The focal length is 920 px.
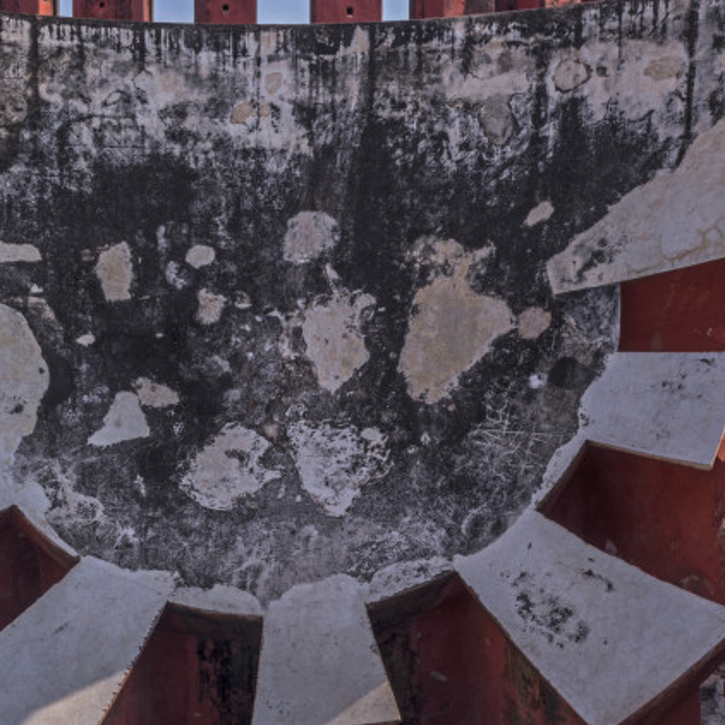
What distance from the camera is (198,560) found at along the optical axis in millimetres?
3438

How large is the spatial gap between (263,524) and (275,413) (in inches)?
18.0

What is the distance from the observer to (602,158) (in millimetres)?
3708

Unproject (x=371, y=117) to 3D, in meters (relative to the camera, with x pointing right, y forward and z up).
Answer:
(0.04, 4.00, 1.07)

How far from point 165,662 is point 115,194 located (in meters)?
1.92

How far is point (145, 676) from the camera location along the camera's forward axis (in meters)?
3.52

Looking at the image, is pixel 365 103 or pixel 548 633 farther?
pixel 365 103

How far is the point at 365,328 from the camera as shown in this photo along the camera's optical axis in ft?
12.4

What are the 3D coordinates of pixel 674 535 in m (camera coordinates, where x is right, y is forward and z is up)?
(1.08, 3.32, -0.60)

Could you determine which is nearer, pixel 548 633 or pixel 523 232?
pixel 548 633

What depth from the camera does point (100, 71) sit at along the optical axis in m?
3.99

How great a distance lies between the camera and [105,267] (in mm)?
3821

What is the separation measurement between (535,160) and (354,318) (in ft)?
3.26

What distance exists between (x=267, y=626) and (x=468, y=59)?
2464mm

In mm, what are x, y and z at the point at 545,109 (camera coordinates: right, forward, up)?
(763, 3845, 1060)

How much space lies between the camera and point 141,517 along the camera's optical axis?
350cm

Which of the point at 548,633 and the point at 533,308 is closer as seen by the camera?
the point at 548,633

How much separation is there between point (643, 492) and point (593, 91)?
5.31 ft

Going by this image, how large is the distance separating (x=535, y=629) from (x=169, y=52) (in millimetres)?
2837

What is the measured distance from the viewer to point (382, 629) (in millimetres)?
3519

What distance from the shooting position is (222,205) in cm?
393
